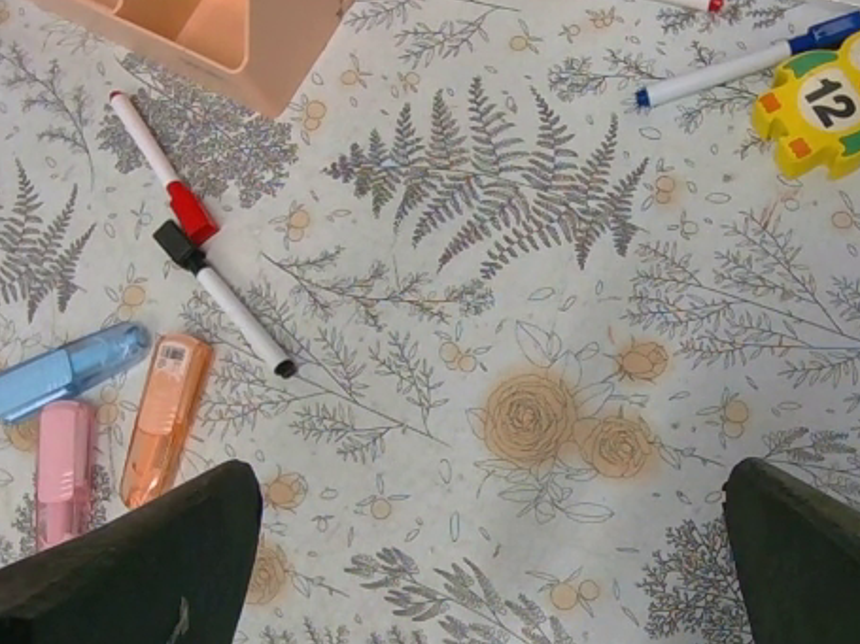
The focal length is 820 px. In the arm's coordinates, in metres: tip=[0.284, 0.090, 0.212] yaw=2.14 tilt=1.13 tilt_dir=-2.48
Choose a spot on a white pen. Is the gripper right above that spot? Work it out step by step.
White pen: at (172, 240)
Where the gripper would land: (590, 537)
Gap right in the picture ≈ -0.199 m
Gap up in the picture ≈ 0.146 m
Picture right, in the arm's axes = (cos(yaw), sin(yaw)) = (cos(2.14), sin(2.14)) = (-0.539, 0.842)
Picture up, in the arm's axes = (-sin(yaw), cos(yaw)) = (-0.842, -0.539)
Move = gap right × picture right + gap up × picture up = -0.199 × (-0.539, 0.842) + 0.146 × (-0.842, -0.539) = (-0.016, -0.246) m
Goal = tip + move = (0.284, 0.090) + (-0.016, -0.246) = (0.268, -0.156) m
Distance to move = √((-0.016)² + (-0.246)²) = 0.247 m
Lined up (within 0.02 m)? 0.247 ≥ 0.02, so no
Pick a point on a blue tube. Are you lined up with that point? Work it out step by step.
Blue tube: at (55, 376)
Where the gripper would land: (590, 537)
Gap right in the picture ≈ -0.255 m
Gap up in the picture ≈ 0.079 m
Picture right, in the arm's axes = (cos(yaw), sin(yaw)) = (cos(2.14), sin(2.14)) = (-0.539, 0.842)
Picture up, in the arm's axes = (-sin(yaw), cos(yaw)) = (-0.842, -0.539)
Move = gap right × picture right + gap up × picture up = -0.255 × (-0.539, 0.842) + 0.079 × (-0.842, -0.539) = (0.071, -0.257) m
Goal = tip + move = (0.284, 0.090) + (0.071, -0.257) = (0.355, -0.167) m
Distance to move = √(0.071² + (-0.257)²) = 0.267 m
Lined up (within 0.02 m)? 0.267 ≥ 0.02, so no
